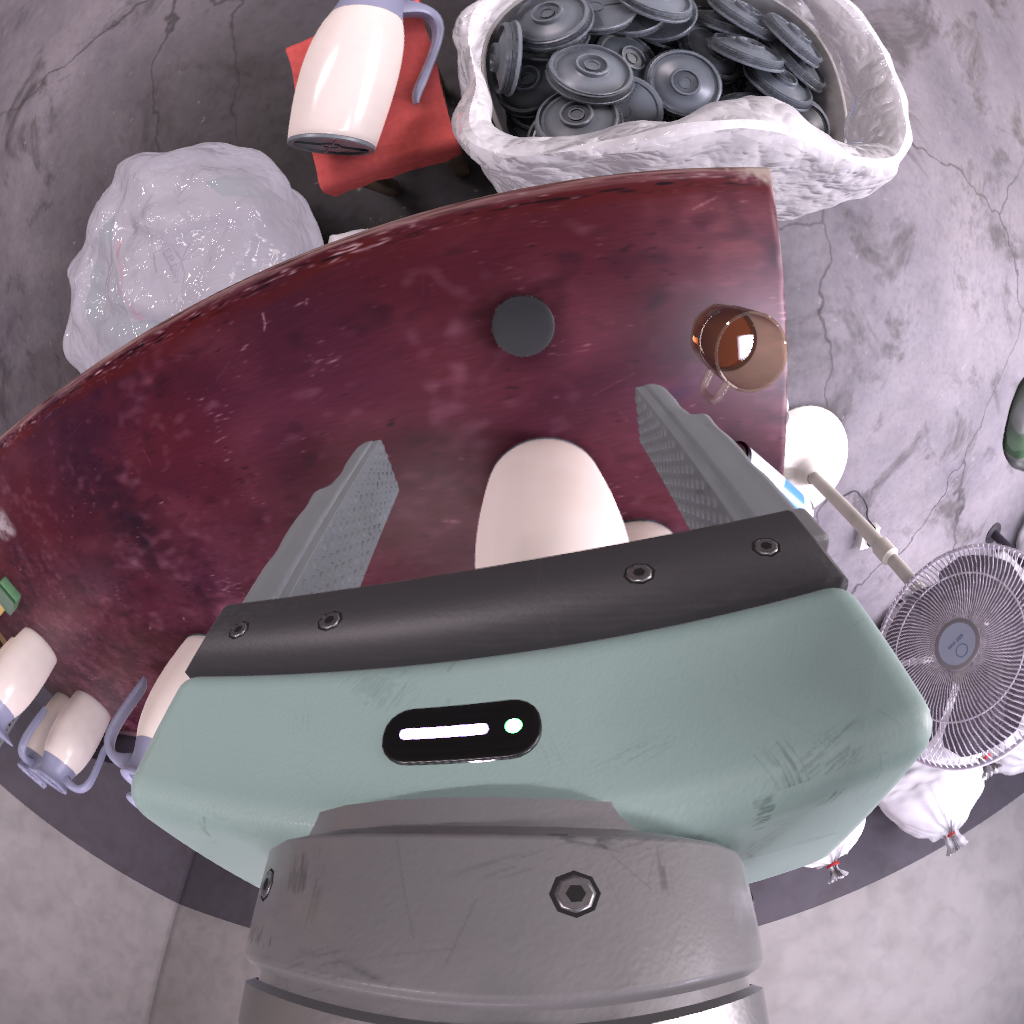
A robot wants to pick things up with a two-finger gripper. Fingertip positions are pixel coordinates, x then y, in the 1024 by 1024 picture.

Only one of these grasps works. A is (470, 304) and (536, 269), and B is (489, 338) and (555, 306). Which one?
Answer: B

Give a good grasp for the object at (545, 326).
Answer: [[481, 328], [563, 318]]

